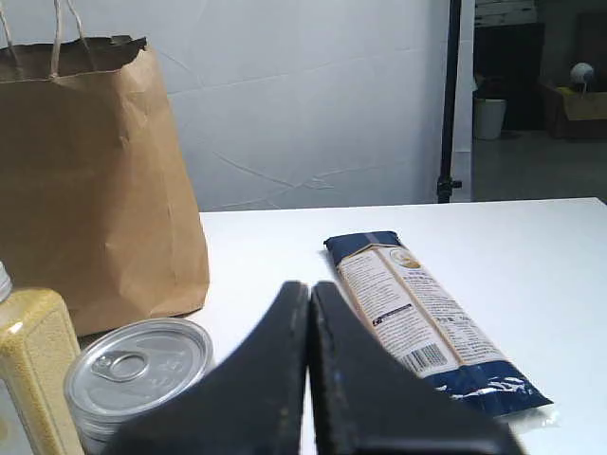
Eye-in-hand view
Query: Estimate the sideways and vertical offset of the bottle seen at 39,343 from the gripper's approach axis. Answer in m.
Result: 0.16 m to the left, 0.10 m down.
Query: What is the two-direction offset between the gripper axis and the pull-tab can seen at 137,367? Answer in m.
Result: 0.09 m to the left, 0.10 m down.
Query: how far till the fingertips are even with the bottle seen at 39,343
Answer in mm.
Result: 141 mm.
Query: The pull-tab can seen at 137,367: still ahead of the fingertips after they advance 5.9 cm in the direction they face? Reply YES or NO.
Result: YES.
